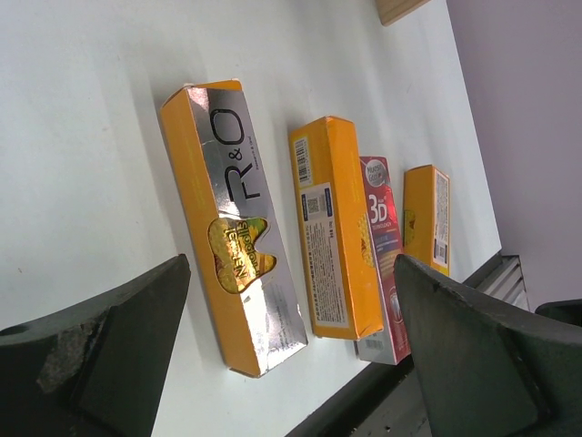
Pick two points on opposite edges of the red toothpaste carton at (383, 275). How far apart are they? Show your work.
Real size ≈ 20.0 cm
Opposite edges: (383, 157), (383, 362)
Apparent size = 362 - 157 = 205 px
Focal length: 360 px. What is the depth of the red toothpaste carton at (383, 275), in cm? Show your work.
Depth = focal length * real size / apparent size = 360 * 20.0 / 205 = 35.1 cm
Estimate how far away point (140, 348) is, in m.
0.10
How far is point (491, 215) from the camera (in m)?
0.69
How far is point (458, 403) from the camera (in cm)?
9.2
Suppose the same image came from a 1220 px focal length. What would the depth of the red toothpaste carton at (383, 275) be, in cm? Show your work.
Depth = focal length * real size / apparent size = 1220 * 20.0 / 205 = 119.0 cm
